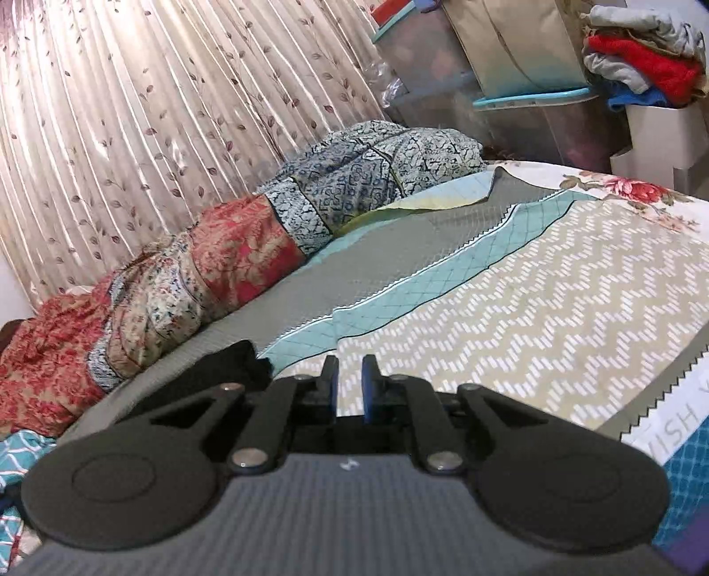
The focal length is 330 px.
**Identify the one closer to the camera: the spot at pixel x=533, y=231 or the spot at pixel x=380, y=285.**
the spot at pixel x=533, y=231

**what's the real distance the spot at pixel x=502, y=383 to the spot at pixel x=186, y=49
No need to be exact.**
about 147 cm

**At which pixel can you see the curtain, and how far away, in cm? If it isn't there, say 'missing'.**
x=133, y=111, 98 cm

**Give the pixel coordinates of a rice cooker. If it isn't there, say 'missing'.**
missing

